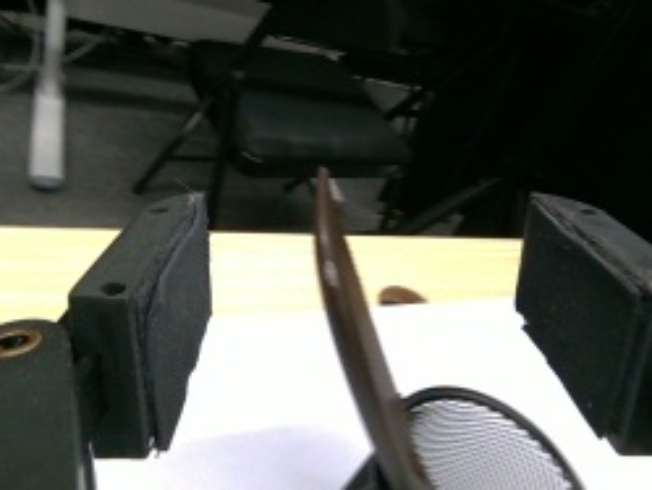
[INFO] the point at (218, 48) distance from viewpoint: 115.3 cm
[INFO] sensor-to-comb at (352, 328) distance: 13.6 cm
[INFO] measured distance the comb at (352, 328) to the point at (92, 378): 7.2 cm
[INFO] farther target (the point at (375, 208), the point at (92, 378)): the point at (375, 208)
[INFO] camera range to the point at (506, 320): 44.9 cm
[INFO] the point at (263, 106) camera distance: 104.3 cm
[INFO] the point at (310, 64) z distance from camera: 124.7 cm
